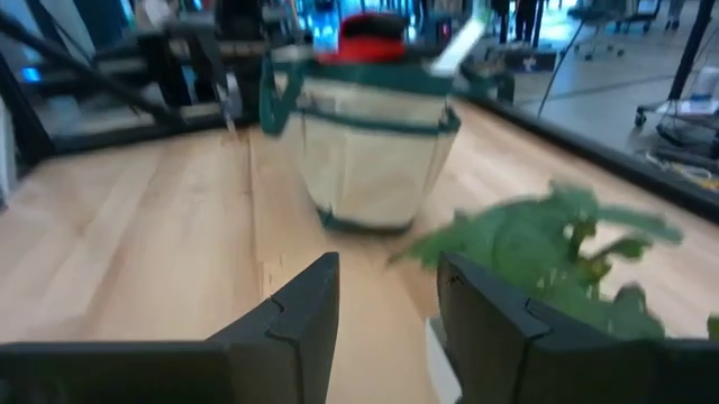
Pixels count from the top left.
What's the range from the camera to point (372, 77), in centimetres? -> Somewhere near 22.8 centimetres.
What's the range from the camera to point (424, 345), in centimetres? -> Somewhere near 23.4 centimetres.
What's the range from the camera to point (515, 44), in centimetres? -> Somewhere near 430.9 centimetres.
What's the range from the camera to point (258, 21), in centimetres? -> Somewhere near 46.5 centimetres.
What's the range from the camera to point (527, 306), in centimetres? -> Somewhere near 7.1 centimetres.
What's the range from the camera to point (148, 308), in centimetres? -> Somewhere near 28.4 centimetres.
